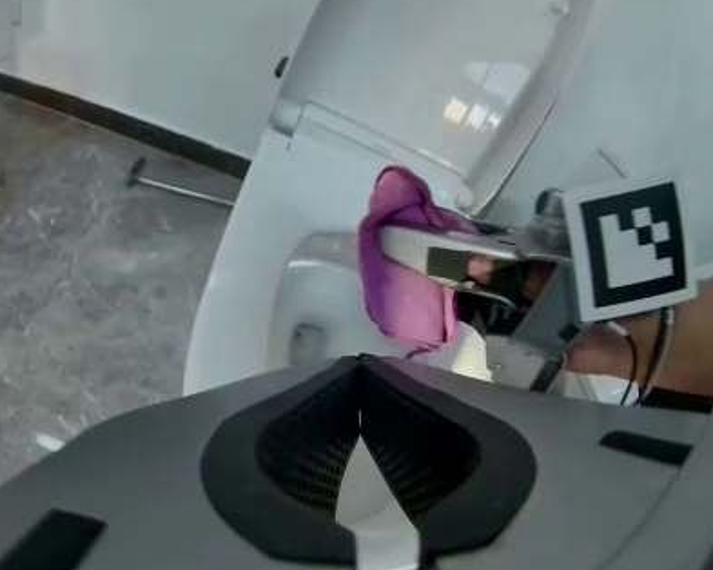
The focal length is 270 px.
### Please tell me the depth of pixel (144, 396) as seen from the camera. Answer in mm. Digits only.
501

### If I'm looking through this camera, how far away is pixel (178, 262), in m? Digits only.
0.662

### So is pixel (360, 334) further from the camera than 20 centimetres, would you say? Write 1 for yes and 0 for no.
1

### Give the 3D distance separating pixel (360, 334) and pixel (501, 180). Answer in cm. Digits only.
38.9

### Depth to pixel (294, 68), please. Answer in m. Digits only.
0.298

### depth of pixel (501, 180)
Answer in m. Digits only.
0.432

